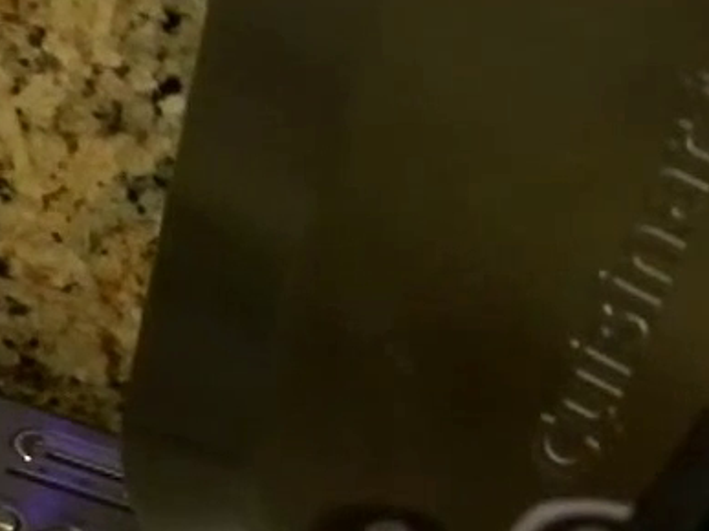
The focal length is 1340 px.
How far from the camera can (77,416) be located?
54.3 centimetres

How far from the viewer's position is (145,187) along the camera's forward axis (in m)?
0.499

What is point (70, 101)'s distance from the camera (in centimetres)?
49.0

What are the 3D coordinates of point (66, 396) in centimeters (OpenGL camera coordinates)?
(-11.1, -5.2, -54.0)

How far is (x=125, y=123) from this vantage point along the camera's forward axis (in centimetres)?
48.9

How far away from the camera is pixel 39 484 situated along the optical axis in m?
0.479

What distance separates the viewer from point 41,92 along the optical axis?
0.490 meters

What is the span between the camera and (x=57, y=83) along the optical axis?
48.8 centimetres

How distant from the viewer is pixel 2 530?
1.495 feet

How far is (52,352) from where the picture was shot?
0.533 metres
